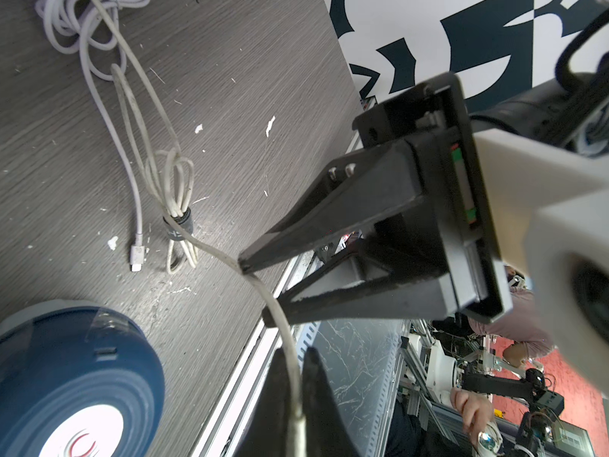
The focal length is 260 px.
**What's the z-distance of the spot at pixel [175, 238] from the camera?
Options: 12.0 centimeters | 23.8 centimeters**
23.8 centimeters

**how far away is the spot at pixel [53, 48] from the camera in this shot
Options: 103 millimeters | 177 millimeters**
177 millimeters

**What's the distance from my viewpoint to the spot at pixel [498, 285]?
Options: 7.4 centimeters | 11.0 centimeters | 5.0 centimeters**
11.0 centimeters

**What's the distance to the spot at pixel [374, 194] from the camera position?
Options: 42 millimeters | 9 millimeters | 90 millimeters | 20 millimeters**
90 millimeters

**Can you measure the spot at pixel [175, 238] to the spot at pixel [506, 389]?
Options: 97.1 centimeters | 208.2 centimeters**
97.1 centimeters

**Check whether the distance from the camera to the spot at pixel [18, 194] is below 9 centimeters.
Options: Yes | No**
No

